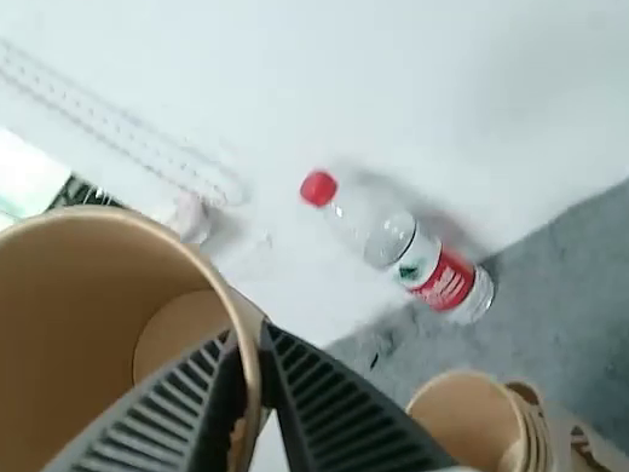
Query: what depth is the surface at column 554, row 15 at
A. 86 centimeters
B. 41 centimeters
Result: B. 41 centimeters
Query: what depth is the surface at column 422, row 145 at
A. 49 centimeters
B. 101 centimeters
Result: A. 49 centimeters
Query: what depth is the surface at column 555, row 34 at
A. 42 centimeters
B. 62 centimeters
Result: A. 42 centimeters
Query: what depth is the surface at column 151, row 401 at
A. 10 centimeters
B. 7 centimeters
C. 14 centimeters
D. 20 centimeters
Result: A. 10 centimeters
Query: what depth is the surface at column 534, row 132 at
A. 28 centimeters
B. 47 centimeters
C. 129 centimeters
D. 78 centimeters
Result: B. 47 centimeters
